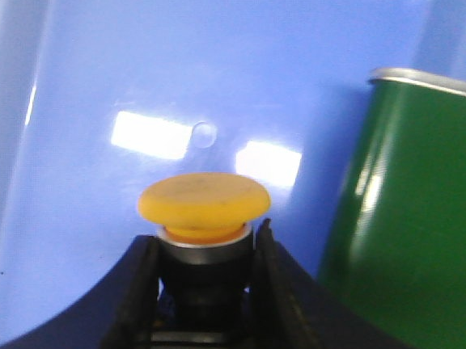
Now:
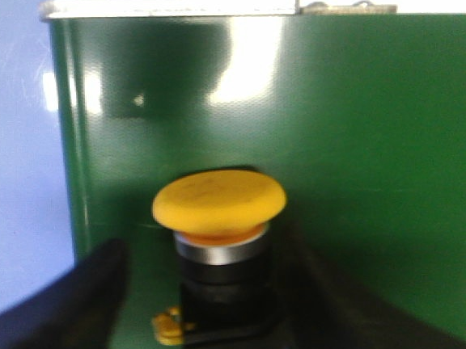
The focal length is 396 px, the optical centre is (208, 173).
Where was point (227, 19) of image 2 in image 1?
out of view
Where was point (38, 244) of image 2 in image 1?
hidden
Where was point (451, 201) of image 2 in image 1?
out of view
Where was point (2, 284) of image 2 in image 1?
hidden
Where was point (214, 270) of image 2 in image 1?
moved
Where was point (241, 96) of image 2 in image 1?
out of view
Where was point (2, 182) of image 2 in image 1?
hidden
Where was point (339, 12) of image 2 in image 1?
out of view
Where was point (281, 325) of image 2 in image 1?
moved
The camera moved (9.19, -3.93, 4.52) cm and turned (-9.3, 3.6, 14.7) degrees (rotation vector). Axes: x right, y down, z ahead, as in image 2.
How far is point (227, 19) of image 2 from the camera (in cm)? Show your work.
Same point in image 1: out of view, so can't triangulate
Estimated depth ≈ 12.5 cm
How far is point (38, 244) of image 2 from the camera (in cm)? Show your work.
Same point in image 1: hidden, so can't triangulate
Estimated depth ≈ 20.6 cm
